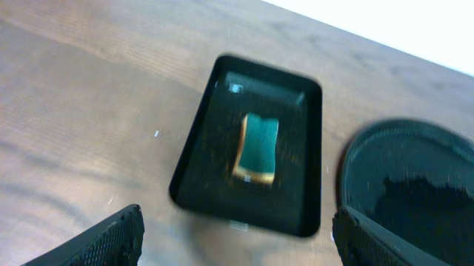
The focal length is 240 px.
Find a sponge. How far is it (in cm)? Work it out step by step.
Position in the image: (254, 165)
Opposite edges: (239, 145), (274, 152)
Size in the image = √((274 - 239)² + (152 - 145)²) = 36 px
Physical size ≈ 5.1 cm
Distance from the camera = focal length × physical size / size in the image = 240 × 5.1 / 36 = 34.0 cm
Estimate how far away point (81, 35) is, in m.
0.417
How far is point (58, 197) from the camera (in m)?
0.281
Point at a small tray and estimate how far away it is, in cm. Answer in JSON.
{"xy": [250, 88], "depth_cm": 42.4}
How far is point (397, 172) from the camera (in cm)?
39.3
